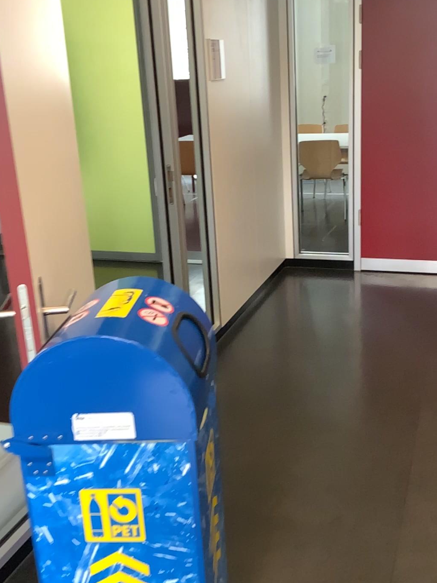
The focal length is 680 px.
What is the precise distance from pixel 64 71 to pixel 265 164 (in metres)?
2.76

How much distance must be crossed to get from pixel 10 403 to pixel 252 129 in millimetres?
3376

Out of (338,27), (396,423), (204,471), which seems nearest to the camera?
(204,471)

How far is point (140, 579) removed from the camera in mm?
1513

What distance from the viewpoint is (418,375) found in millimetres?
3435

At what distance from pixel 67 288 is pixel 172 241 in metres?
1.50

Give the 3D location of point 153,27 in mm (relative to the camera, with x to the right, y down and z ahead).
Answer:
(-298, -1212, 3079)

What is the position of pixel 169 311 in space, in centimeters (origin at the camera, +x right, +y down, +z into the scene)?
(-11, 4, 152)

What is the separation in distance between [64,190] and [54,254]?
208mm

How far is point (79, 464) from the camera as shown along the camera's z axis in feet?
4.69

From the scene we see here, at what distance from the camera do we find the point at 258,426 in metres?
3.08

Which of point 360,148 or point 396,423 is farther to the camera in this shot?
point 360,148

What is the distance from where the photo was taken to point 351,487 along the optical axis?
2.59m

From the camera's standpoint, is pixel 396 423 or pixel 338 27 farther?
pixel 338 27

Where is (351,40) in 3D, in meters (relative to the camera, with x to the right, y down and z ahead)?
(0.93, -1.76, 4.66)

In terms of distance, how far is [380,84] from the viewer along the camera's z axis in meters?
4.70

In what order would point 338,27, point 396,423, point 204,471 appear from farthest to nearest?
point 338,27 → point 396,423 → point 204,471

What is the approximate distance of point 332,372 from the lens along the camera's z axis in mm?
3548

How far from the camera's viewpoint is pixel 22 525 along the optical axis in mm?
2392

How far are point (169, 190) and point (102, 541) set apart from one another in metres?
2.09

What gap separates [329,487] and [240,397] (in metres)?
0.85

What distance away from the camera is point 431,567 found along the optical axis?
2.18 meters
